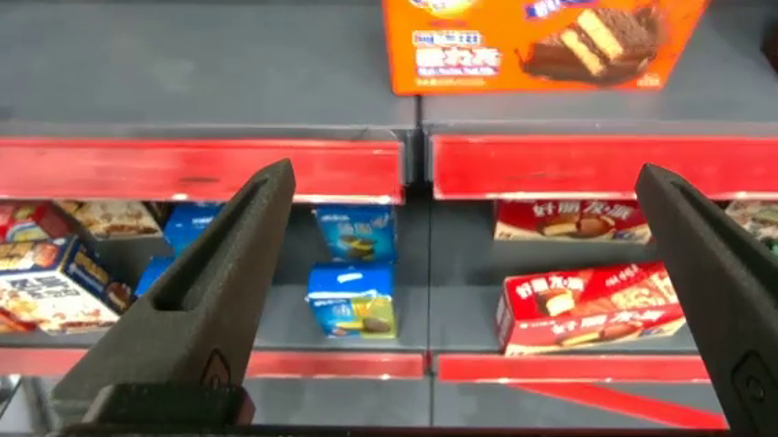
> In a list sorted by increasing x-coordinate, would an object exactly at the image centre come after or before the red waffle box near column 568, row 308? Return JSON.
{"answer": "before"}
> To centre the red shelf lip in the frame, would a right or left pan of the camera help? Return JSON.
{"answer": "left"}
